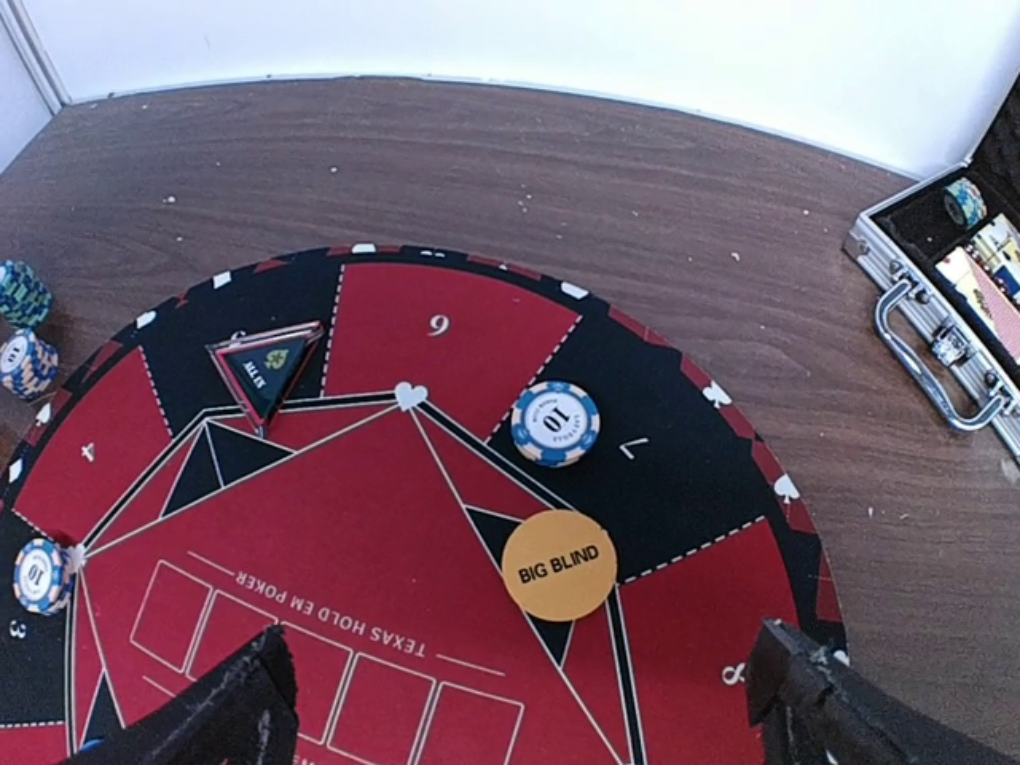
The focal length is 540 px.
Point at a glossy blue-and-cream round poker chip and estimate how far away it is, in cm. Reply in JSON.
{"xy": [553, 418], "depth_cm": 24.5}
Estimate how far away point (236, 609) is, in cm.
20.6
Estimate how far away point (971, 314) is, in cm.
25.1
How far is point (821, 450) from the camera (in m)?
0.250
